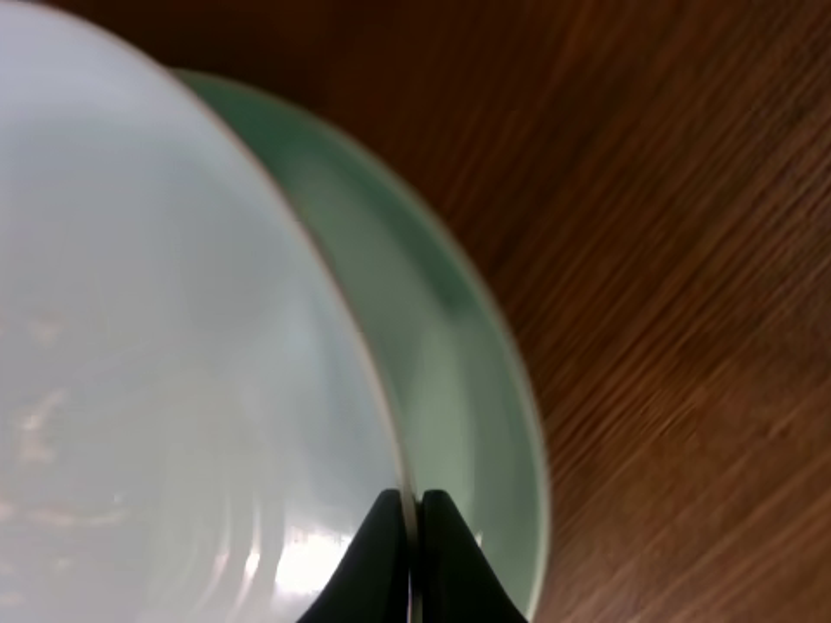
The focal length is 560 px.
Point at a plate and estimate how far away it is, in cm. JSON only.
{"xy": [421, 301], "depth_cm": 12.7}
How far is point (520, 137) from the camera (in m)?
0.118
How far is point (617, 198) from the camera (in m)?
0.115
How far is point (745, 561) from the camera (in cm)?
12.0
